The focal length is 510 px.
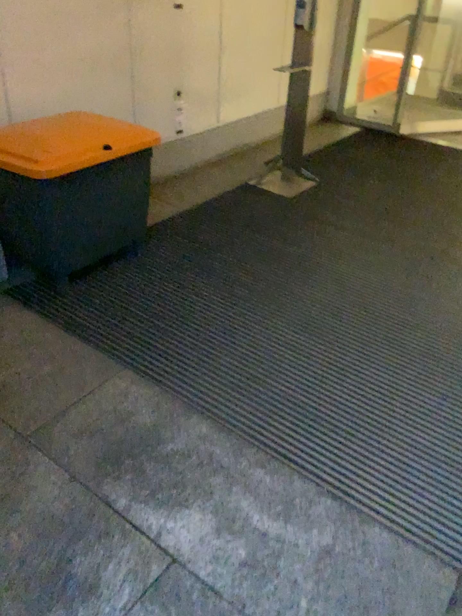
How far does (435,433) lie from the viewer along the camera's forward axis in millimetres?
1929

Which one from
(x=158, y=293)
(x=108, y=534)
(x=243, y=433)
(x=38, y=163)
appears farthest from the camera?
(x=158, y=293)

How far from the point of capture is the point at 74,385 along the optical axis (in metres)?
2.05

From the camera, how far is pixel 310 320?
252 cm

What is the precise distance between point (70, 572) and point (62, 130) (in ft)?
6.43

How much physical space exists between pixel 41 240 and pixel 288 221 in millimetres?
1699

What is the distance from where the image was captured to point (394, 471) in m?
1.77

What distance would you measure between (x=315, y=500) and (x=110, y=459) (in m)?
0.70

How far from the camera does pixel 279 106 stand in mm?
4895

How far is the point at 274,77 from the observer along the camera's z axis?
184 inches

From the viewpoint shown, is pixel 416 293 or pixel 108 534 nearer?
pixel 108 534

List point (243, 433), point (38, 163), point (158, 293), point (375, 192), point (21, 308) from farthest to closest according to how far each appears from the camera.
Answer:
point (375, 192) → point (158, 293) → point (21, 308) → point (38, 163) → point (243, 433)

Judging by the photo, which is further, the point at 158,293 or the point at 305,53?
the point at 305,53

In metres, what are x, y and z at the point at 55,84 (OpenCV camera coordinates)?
(-0.98, -1.22, 2.88)

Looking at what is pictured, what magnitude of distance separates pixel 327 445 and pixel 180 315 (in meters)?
0.99

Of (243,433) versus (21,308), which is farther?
(21,308)

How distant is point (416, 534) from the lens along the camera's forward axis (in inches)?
62.0

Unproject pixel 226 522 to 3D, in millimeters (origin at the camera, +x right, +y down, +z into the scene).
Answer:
(-12, 680, 1573)

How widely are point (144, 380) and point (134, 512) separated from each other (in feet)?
2.00

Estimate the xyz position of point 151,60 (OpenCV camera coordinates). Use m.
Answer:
(-0.52, -1.59, 3.37)

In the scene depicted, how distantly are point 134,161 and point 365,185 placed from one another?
7.28 feet

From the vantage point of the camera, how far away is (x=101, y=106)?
3.17m

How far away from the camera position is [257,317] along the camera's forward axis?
8.25 feet
